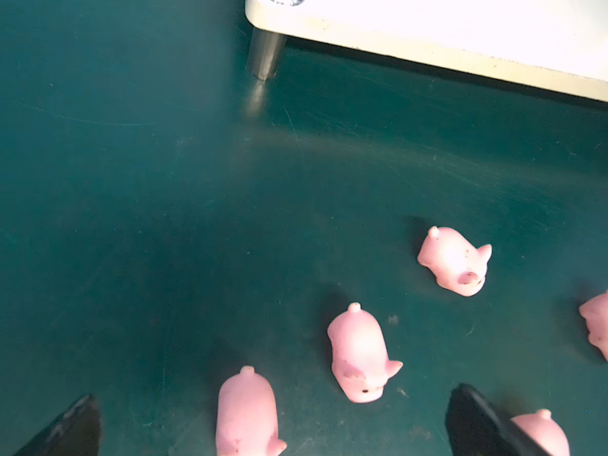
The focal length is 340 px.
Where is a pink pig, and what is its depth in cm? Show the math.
Pixel: (250, 445)
Edges: (216, 432), (276, 417)
Apparent span = √((276 - 216)² + (432 - 417)²) = 62 px
Real span ≈ 2.9 cm
Distance from the camera = focal length × real span / apparent span = 340 × 2.9 / 62 = 15.9 cm
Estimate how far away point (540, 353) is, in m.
0.240
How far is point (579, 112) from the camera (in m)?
0.330
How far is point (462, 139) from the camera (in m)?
0.286
